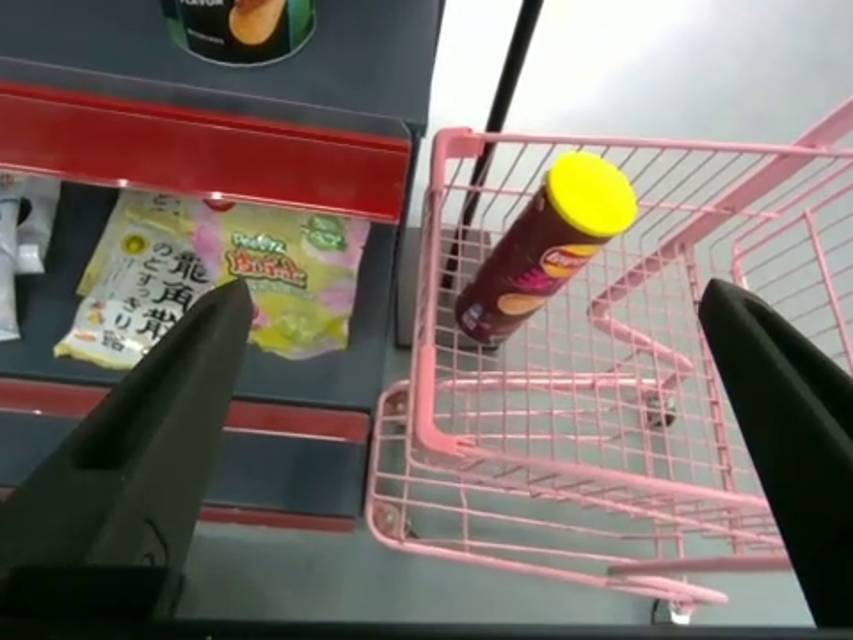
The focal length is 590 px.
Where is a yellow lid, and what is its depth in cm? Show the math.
Pixel: (590, 192)
Edges: (556, 160), (625, 229)
Size in the image = sqrt((625 - 556)^2 + (229 - 160)^2) = 98 px
Actual size ≈ 6.8 cm
Distance = focal length * actual size / size in the image = 590 * 6.8 / 98 = 40.9 cm
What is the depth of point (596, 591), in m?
1.07
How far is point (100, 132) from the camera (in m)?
0.25
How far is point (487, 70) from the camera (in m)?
1.52
